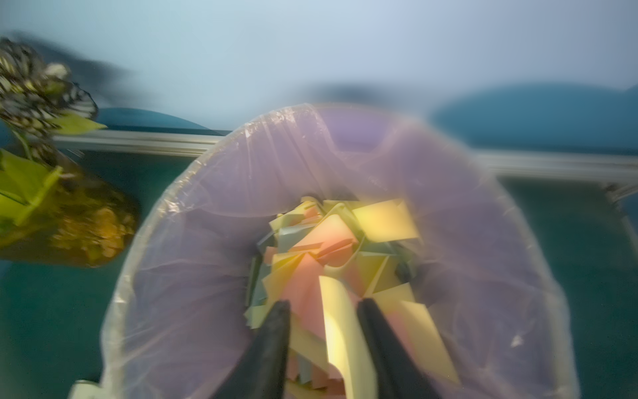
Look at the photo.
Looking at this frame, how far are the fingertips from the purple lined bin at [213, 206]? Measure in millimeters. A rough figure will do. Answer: About 135 millimeters
